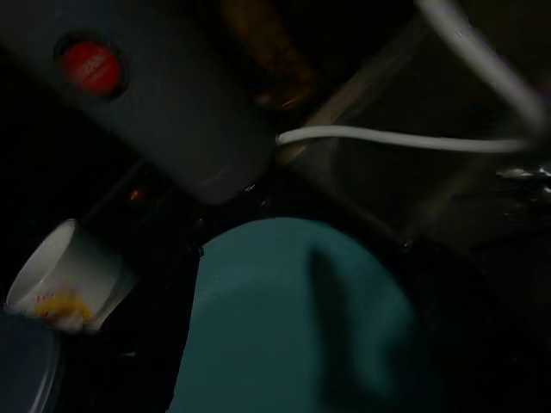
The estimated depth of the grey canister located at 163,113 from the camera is 27.8 cm.
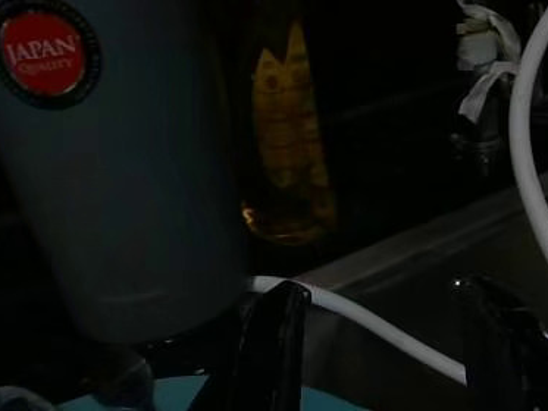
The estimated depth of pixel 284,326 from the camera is 9.1 cm.
